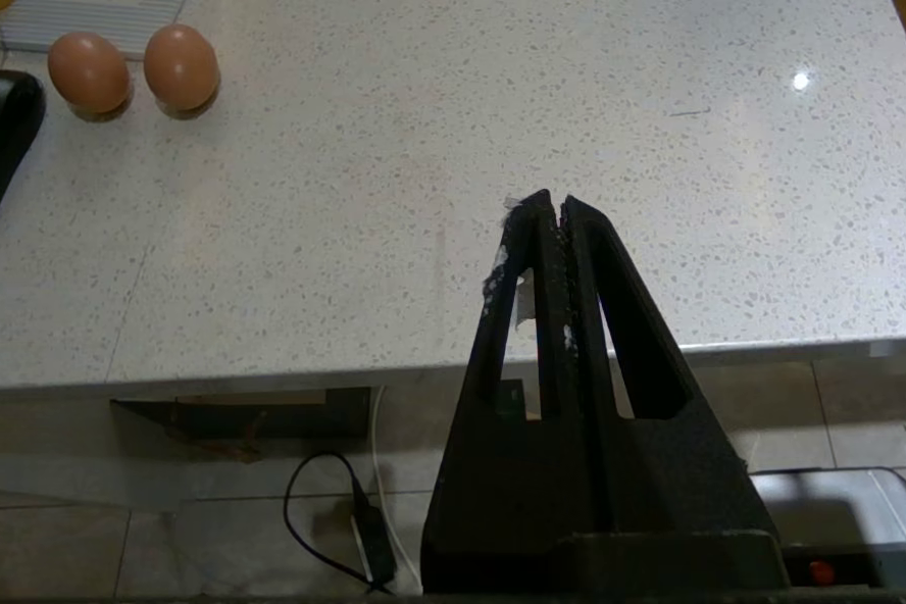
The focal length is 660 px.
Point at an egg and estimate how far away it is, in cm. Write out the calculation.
Pixel: (180, 51)
Opposite edges: (170, 25), (191, 109)
Apparent size = √((191 - 170)² + (109 - 25)²) = 87 px
Actual size ≈ 5.6 cm
Depth = focal length × actual size / apparent size = 660 × 5.6 / 87 = 42.5 cm
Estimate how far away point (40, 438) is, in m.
0.853
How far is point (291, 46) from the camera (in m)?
0.467
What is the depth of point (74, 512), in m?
1.200
